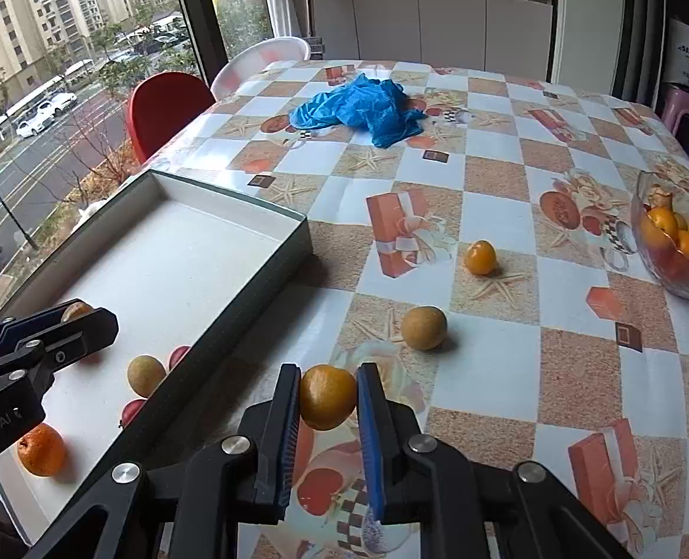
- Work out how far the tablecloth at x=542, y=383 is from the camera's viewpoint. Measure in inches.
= 7
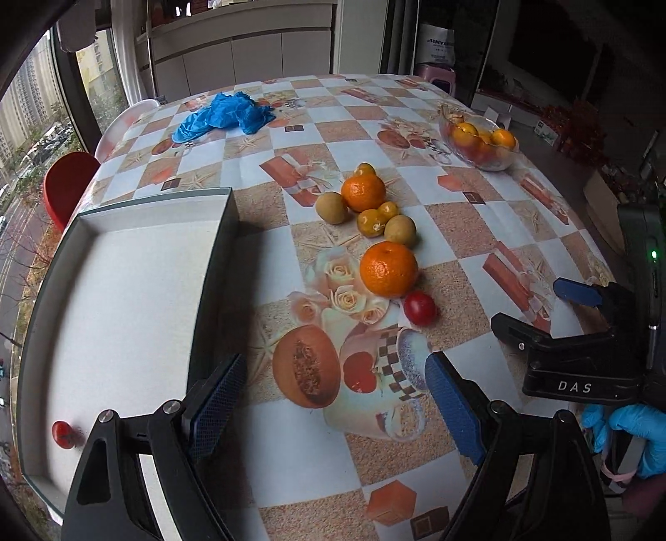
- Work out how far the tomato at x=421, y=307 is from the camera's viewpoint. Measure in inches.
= 6
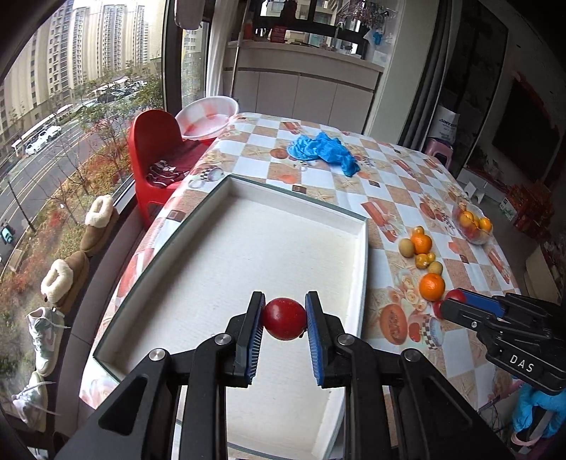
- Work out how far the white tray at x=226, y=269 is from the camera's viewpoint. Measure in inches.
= 9
